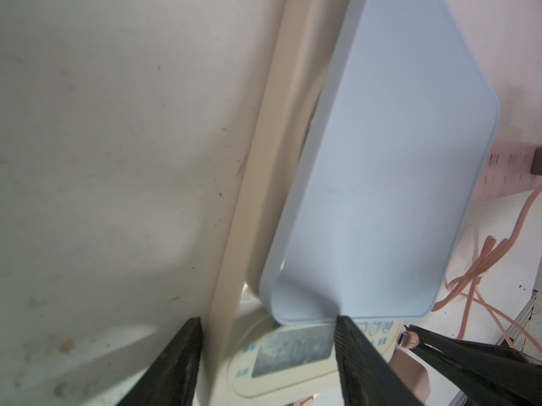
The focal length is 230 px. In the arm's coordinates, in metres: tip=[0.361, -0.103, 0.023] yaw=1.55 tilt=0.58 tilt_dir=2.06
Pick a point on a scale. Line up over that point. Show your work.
Scale: at (268, 362)
Spot straight below the gripper: (270, 328)
Offset right in the image ≈ -0.004 m
Offset up in the image ≈ -0.010 m
Image right, in the arm's axes = (cos(yaw), sin(yaw)) = (cos(1.55), sin(1.55)) = (0.021, 1.000)
Image up, in the arm's axes = (-sin(yaw), cos(yaw)) = (-1.000, 0.021)
Move = offset right × image right + offset up × image up = -0.004 × (0.021, 1.000) + (-0.010) × (-1.000, 0.021) = (0.010, -0.004) m
New position = tip + move = (0.361, -0.103) + (0.010, -0.004) = (0.371, -0.107) m
Distance to move = √(0.010² + (-0.004)²) = 0.011 m
Lined up before moving (within 0.02 m)? 0.011 < 0.02, so yes
